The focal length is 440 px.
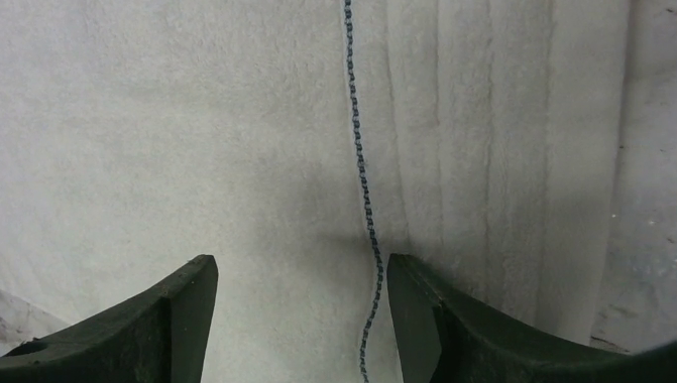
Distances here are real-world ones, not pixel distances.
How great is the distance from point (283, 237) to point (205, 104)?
0.063 metres

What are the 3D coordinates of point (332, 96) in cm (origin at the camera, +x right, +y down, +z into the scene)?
(-0.2, -3.2, 14.8)

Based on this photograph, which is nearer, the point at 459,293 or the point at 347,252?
the point at 459,293

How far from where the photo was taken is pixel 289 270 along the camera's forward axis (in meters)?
0.181

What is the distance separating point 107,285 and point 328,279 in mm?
173

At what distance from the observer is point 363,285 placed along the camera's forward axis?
16.3 cm

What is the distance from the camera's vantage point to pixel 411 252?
0.148 meters

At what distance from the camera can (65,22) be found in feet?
0.698

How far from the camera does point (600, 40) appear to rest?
0.349 ft

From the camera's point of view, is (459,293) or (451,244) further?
(451,244)

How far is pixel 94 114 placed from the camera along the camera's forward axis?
0.726 feet

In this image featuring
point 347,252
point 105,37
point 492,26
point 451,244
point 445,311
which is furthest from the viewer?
point 105,37

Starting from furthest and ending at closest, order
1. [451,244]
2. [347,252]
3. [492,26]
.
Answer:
[347,252] > [451,244] > [492,26]

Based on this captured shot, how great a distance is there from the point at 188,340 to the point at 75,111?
17.6 cm

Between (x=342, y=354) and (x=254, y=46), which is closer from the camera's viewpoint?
(x=254, y=46)

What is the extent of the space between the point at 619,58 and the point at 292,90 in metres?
0.097

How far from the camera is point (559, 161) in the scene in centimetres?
11.7

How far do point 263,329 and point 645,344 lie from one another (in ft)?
0.476

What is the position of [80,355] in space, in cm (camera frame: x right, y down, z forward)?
(-4.0, 2.5, 6.4)

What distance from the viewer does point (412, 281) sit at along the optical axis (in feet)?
0.388

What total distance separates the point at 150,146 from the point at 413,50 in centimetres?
13.5

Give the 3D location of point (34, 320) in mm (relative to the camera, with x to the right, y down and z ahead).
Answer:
(-255, 108, 351)

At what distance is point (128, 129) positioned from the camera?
0.690 feet
